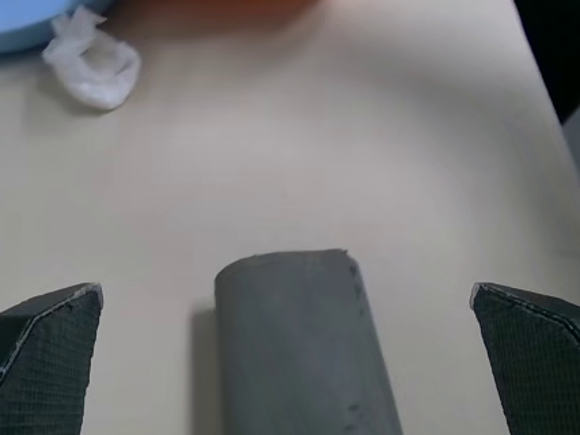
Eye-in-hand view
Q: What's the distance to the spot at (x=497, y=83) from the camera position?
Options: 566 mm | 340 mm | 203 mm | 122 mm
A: 340 mm
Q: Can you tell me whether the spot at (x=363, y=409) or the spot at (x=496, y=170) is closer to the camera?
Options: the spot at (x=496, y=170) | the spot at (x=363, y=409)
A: the spot at (x=363, y=409)
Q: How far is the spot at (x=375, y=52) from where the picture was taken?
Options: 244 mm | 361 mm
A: 361 mm
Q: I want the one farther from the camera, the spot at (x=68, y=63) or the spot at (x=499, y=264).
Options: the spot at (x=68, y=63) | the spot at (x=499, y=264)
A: the spot at (x=68, y=63)
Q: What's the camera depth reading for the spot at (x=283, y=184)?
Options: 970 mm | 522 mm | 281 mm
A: 281 mm
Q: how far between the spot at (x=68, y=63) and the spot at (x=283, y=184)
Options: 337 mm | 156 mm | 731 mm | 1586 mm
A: 156 mm
